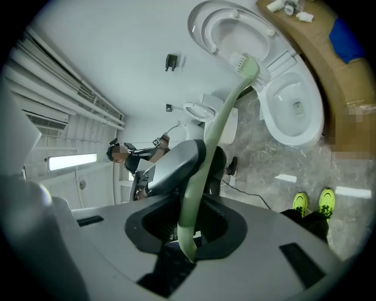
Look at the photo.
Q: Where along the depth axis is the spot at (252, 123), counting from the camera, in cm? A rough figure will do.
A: 100 centimetres
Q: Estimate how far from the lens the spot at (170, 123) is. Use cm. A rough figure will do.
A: 296 centimetres
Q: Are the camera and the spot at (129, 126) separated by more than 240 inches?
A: nope
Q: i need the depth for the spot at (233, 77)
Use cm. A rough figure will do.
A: 84 centimetres
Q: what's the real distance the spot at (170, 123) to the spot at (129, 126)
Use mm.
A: 1459 millimetres
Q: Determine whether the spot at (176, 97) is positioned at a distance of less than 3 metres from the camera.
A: yep
